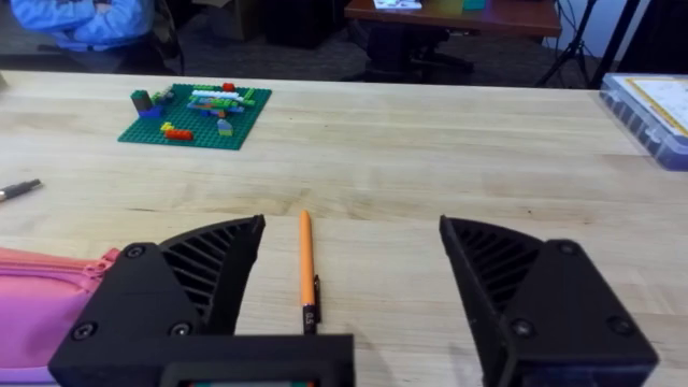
| more distant: the spot at pixel (288, 45) or the orange pen @ (306, 267) | The spot at pixel (288, 45) |
| depth offset the spot at pixel (304, 77) relative to the spot at pixel (306, 243) | 90.4 inches |
| the spot at pixel (509, 23) depth from viewpoint | 48.2 inches |
| the spot at pixel (304, 77) to the orange pen @ (306, 267) straight line | 97.3 inches |
| the spot at pixel (449, 54) camera distance | 111.3 inches |
